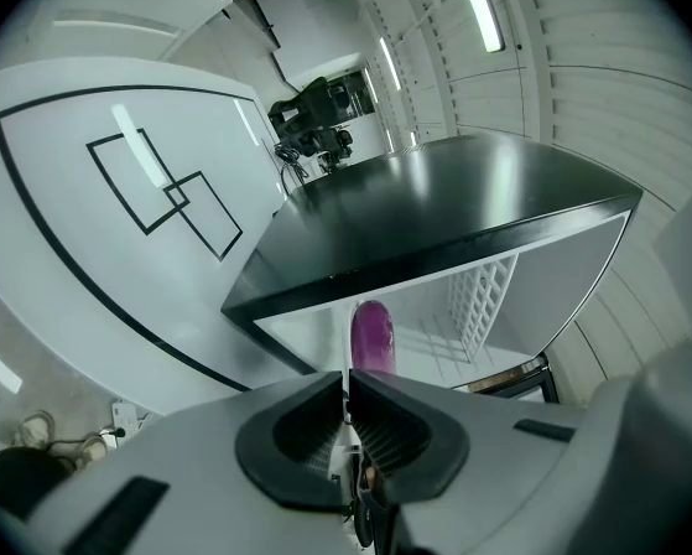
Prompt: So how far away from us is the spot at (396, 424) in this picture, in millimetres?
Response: 63 millimetres

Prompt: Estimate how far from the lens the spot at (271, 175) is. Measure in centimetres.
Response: 30.6 centimetres

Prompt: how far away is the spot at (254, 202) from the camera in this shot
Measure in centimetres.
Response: 23.1 centimetres

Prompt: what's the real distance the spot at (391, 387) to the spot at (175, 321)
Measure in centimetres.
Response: 14.2 centimetres

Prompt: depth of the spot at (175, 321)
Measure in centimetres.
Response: 10.0 centimetres

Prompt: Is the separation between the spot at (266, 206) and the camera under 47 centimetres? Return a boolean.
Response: true

